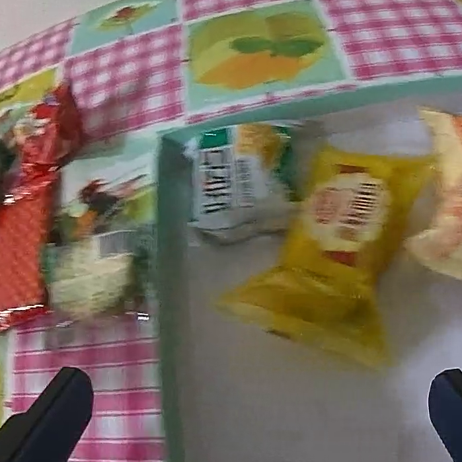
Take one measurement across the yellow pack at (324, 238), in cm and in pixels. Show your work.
True span: about 8.8 cm
Opposite edges: (302, 341), (344, 151)
Apparent span = sqrt((344 - 302)^2 + (341 - 151)^2) = 195 px
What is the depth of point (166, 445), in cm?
15.5
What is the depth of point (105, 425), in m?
0.190
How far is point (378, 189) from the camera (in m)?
0.165
